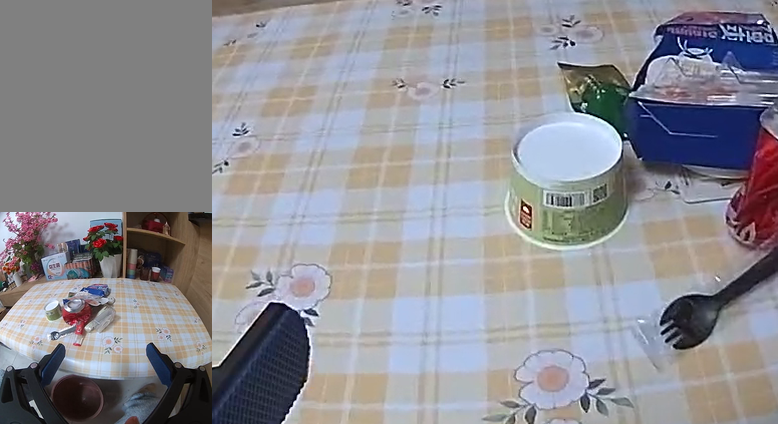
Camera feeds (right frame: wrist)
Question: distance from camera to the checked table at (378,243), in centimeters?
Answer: 40.1 cm

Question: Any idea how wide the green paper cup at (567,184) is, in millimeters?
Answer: 76 mm

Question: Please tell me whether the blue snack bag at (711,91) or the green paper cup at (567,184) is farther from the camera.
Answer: the blue snack bag

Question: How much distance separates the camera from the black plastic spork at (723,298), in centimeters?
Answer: 34.5 cm

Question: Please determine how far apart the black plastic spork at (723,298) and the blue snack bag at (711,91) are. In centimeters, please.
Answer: 15.9 cm

